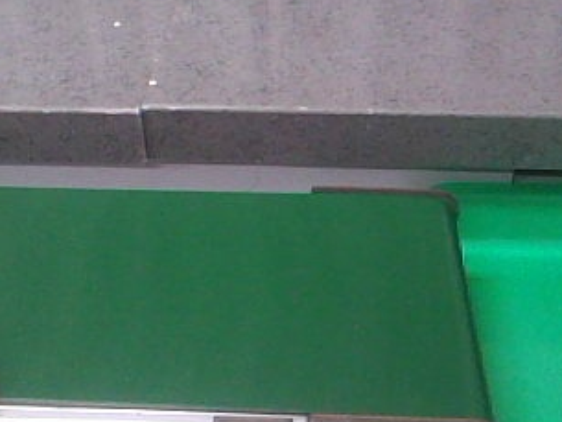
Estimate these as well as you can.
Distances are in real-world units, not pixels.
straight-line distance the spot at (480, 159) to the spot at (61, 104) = 0.252 meters
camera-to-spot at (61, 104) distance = 0.537 meters
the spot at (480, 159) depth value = 0.542 meters
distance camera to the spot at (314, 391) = 0.398 meters
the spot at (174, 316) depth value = 0.431 meters
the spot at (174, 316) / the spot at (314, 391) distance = 0.077 meters
